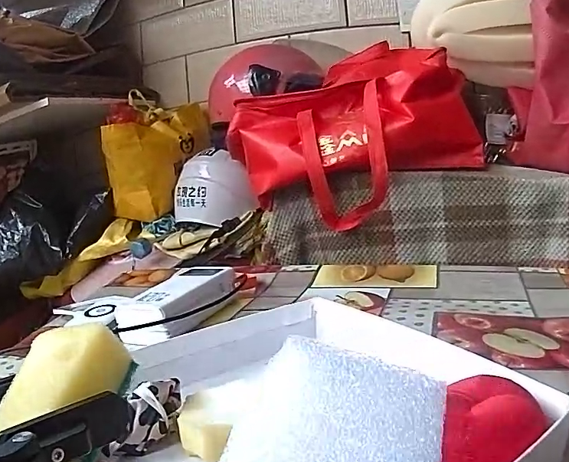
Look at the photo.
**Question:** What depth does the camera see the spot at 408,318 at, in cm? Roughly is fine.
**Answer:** 44 centimetres

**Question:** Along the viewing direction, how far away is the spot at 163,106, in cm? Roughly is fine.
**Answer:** 121 centimetres

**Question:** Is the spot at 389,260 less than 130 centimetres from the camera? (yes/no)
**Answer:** yes

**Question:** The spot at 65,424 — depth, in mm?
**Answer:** 135 millimetres

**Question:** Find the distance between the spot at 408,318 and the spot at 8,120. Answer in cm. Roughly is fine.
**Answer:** 85 centimetres

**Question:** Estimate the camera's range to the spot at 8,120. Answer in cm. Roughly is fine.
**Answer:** 84 centimetres

